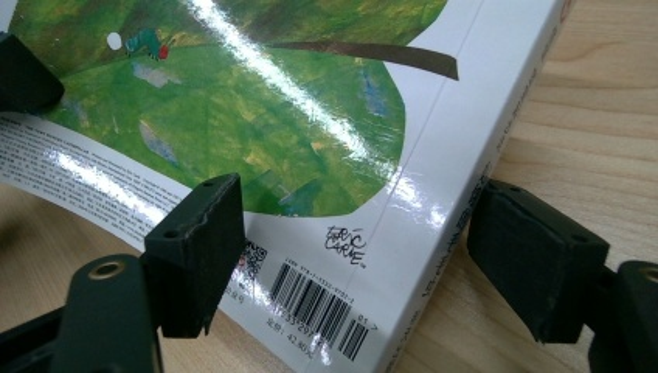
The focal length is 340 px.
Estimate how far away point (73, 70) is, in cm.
12.0
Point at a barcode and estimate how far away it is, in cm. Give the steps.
Location: (314, 306)
Opposite edges: (275, 282), (341, 326)
Span in the image = √((341 - 275)² + (326 - 282)²) = 79 px
True span ≈ 2.0 cm
Depth = focal length · true span / span in the image = 340 · 2.0 / 79 = 8.6 cm
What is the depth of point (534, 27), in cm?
7.3
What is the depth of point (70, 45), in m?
0.120
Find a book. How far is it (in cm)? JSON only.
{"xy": [346, 100], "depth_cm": 8.5}
